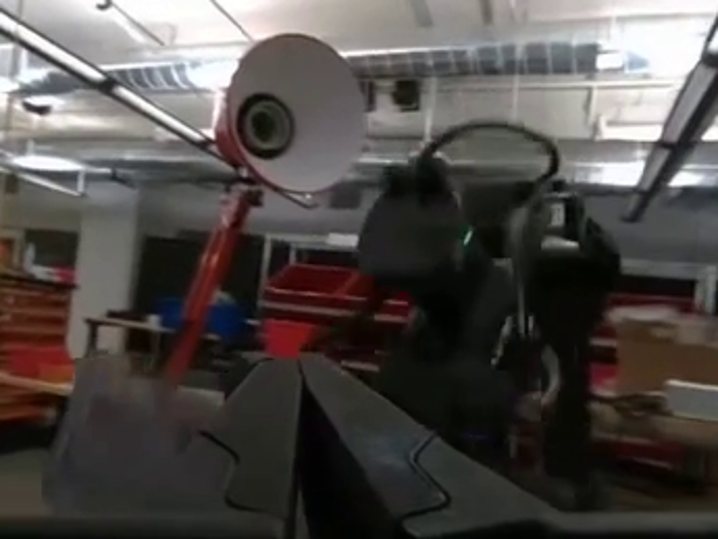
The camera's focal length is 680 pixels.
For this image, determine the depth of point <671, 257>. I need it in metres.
5.15 meters.
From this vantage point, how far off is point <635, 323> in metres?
2.66 meters.
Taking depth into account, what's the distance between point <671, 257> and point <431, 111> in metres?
1.99 meters.
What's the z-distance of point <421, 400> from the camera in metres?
0.36 meters.
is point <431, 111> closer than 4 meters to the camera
Nope.
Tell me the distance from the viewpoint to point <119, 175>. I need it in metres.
5.40 meters.
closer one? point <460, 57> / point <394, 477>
Point <394, 477>.
